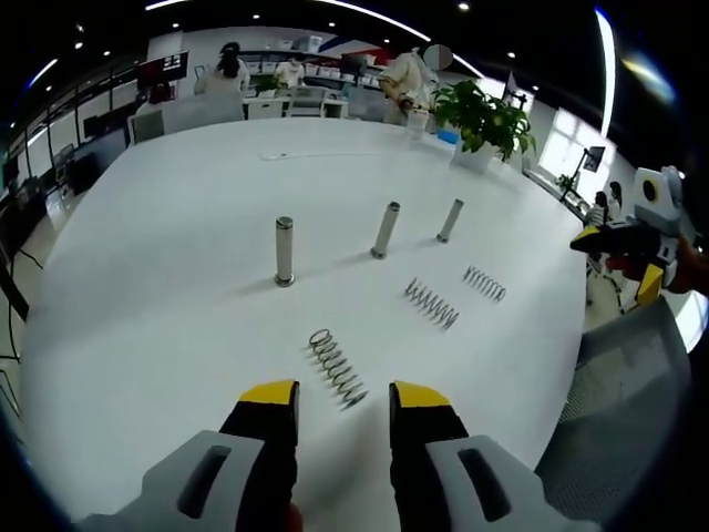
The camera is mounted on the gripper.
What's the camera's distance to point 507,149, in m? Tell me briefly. Depth: 0.594 m.
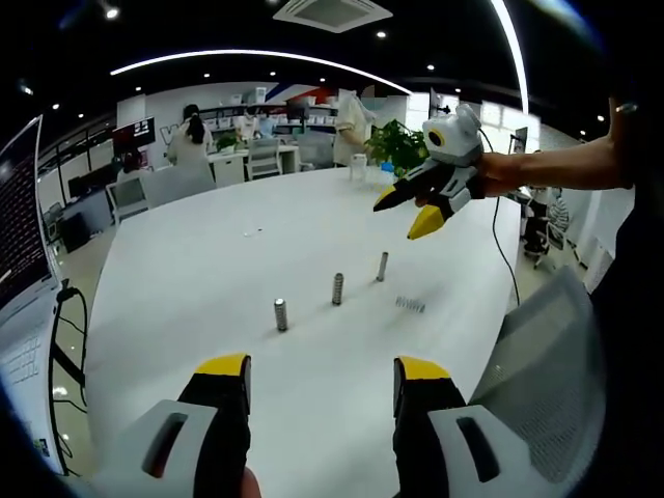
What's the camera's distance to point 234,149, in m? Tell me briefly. Depth: 3.025 m.
